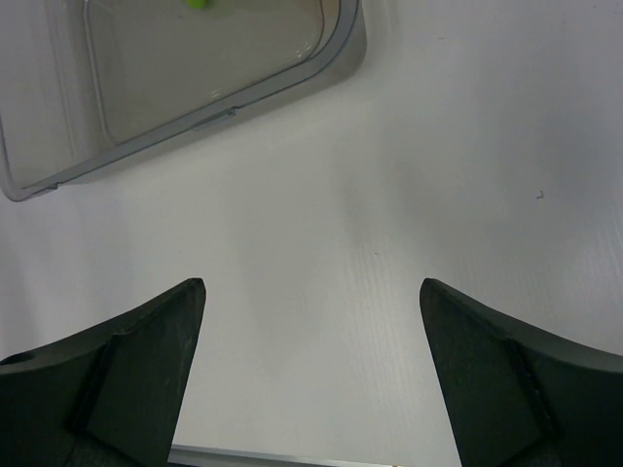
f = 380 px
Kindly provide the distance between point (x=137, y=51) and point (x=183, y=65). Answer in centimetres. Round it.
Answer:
7 cm
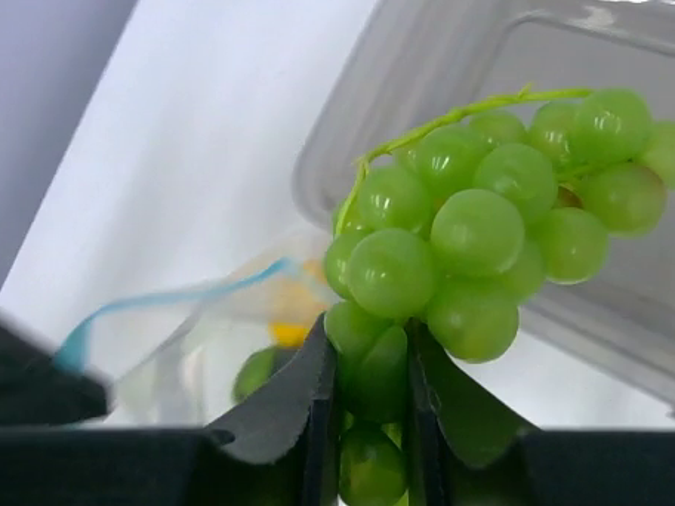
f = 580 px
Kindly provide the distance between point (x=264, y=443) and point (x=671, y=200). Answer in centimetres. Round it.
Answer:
42 cm
